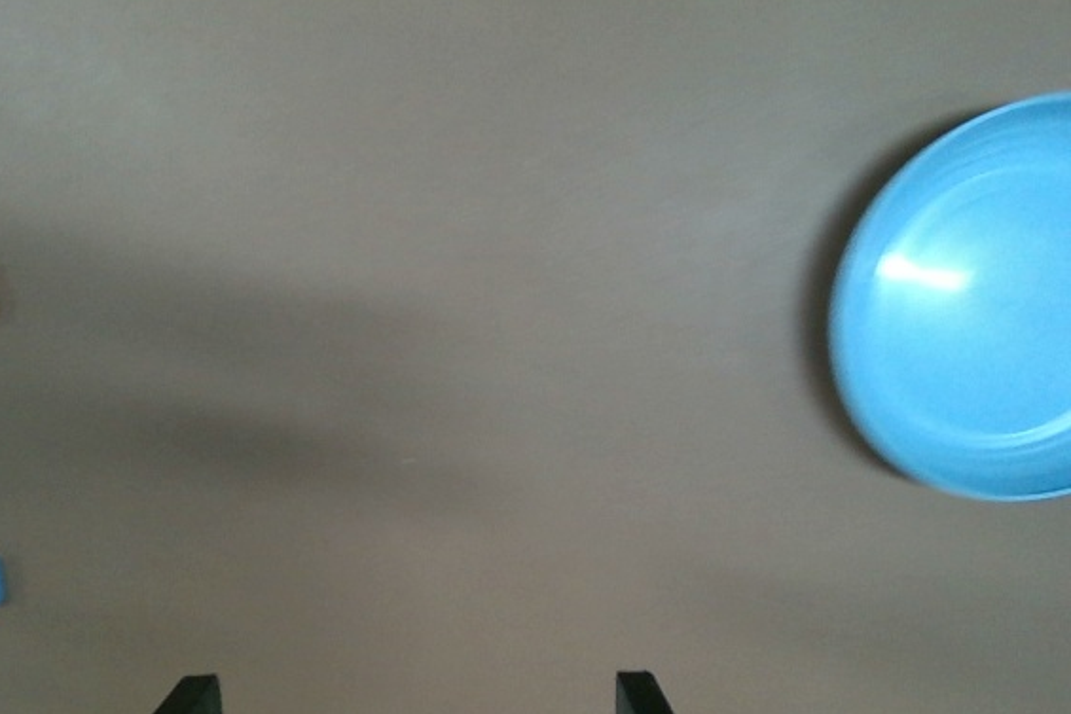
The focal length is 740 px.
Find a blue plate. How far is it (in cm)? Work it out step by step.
Location: (950, 303)
Opposite edges: (950, 133), (950, 491)
Span in pixels = 491 - 133 = 358 px
True span ~ 17.8 cm
Depth = focal length * true span / span in pixels = 740 * 17.8 / 358 = 36.8 cm
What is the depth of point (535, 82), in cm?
36.8
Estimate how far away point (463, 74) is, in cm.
36.9
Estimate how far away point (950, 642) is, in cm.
42.2
